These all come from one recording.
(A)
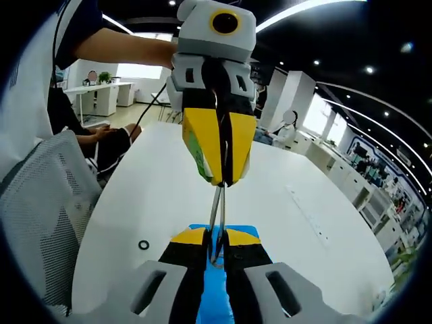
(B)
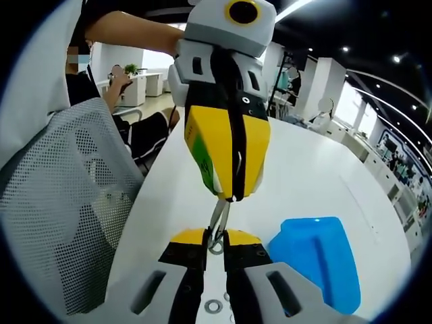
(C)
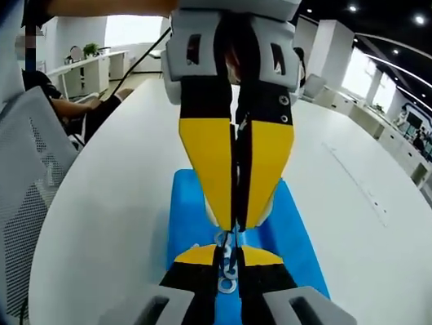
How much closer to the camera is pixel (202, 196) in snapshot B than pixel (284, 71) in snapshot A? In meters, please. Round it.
3.4 m

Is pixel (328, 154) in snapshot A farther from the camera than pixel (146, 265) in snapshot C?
yes

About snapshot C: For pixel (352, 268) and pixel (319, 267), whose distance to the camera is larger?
pixel (352, 268)

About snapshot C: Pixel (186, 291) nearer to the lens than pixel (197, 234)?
yes

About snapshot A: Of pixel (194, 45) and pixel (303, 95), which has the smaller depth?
pixel (194, 45)

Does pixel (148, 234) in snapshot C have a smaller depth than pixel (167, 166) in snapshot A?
yes

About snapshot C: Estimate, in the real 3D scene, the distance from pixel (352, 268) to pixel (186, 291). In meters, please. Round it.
0.2 m

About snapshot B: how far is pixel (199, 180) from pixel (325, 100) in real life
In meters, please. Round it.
2.4 m

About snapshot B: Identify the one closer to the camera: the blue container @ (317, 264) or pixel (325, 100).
the blue container @ (317, 264)

